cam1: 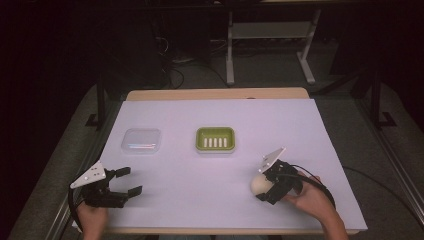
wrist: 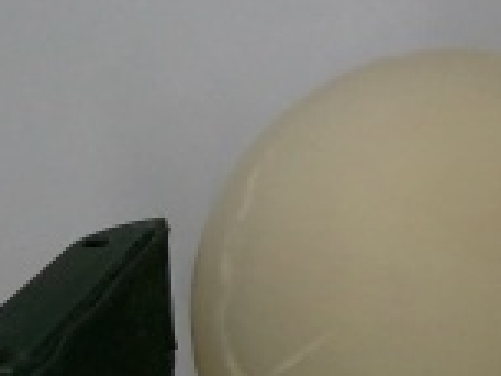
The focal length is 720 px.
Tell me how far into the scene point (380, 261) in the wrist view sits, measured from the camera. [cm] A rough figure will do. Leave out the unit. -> 8
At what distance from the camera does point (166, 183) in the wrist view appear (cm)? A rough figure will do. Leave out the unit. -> 13
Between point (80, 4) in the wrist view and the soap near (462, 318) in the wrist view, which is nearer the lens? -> soap near (462, 318) in the wrist view
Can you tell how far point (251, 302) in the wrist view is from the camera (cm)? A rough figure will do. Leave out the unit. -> 8
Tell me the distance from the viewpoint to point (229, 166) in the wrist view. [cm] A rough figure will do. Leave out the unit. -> 12
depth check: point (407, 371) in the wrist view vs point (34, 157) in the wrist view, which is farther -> point (34, 157) in the wrist view
